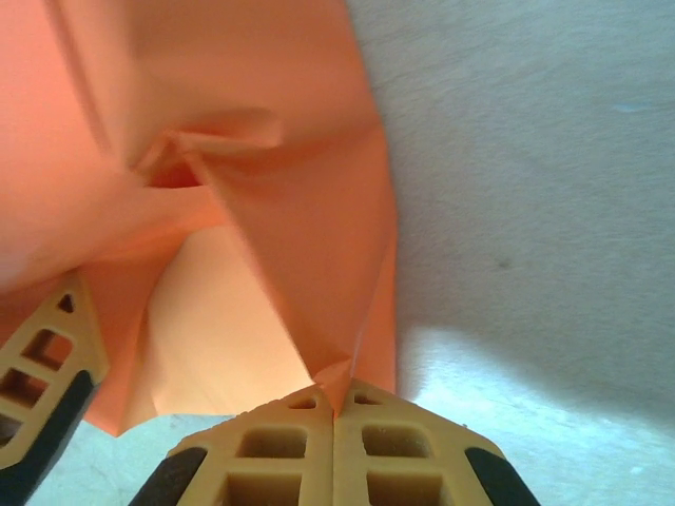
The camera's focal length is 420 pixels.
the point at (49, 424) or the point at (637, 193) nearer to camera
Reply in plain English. In the comparison between the point at (49, 424) and the point at (637, 193), the closer to the camera is the point at (637, 193).
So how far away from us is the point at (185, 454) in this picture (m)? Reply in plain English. From the viewpoint of this photo, the point at (185, 454) is 0.062 metres away.
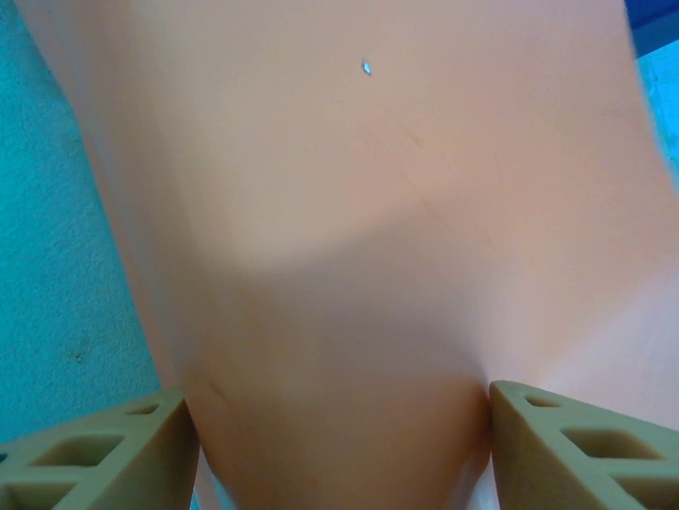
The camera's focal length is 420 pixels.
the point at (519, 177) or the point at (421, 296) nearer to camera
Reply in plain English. In the comparison between the point at (519, 177) and the point at (421, 296), the closer to the camera is the point at (421, 296).
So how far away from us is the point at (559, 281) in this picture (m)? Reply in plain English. From the viewpoint of this photo, the point at (559, 281) is 0.110 metres away.
